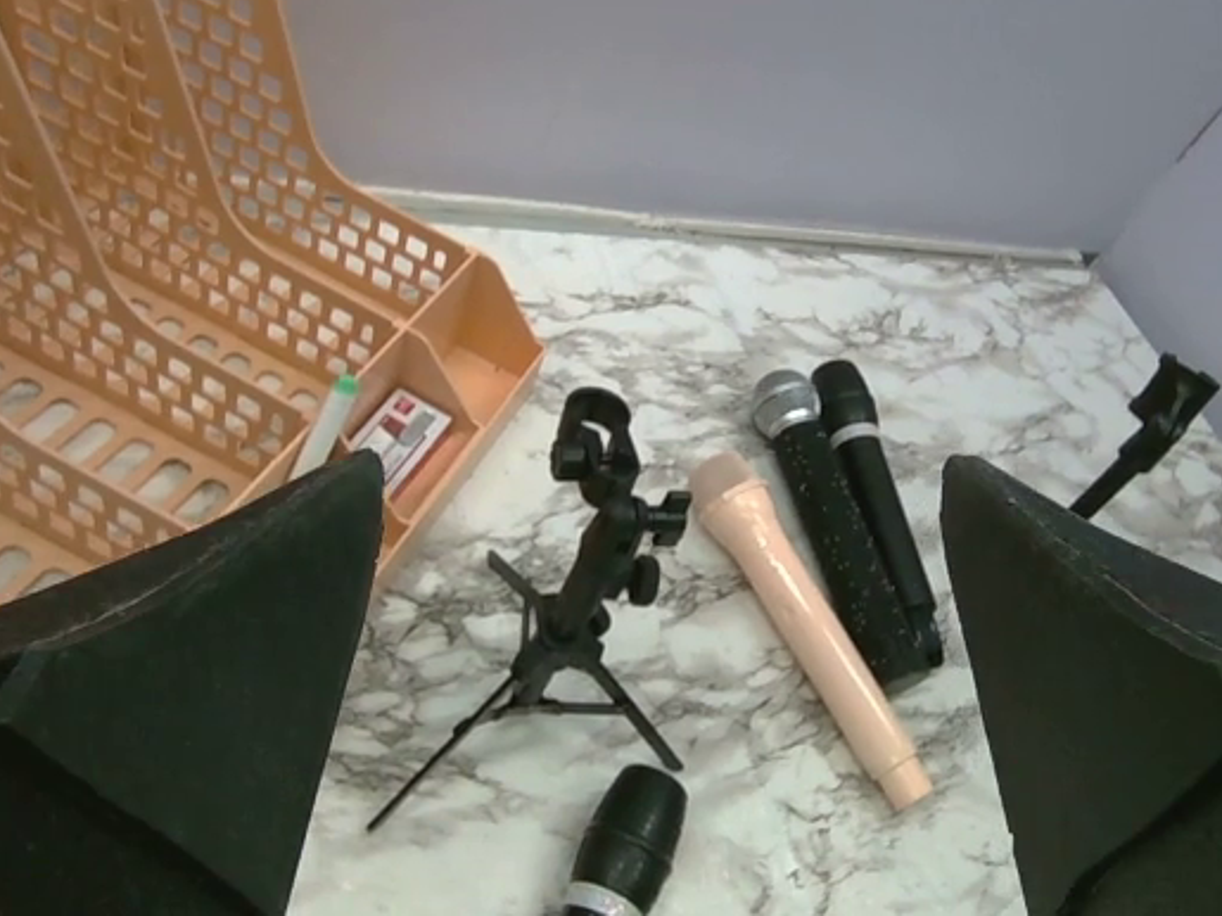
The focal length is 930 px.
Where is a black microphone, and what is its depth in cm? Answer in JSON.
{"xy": [850, 418], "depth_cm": 68.0}
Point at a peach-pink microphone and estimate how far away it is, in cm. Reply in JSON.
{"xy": [734, 506], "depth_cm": 58.2}
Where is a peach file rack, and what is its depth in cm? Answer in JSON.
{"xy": [224, 229], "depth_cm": 52.0}
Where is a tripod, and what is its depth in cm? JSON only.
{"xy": [565, 625], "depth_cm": 41.3}
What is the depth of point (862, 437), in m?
0.671
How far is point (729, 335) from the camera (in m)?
0.749
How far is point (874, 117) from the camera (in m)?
0.815
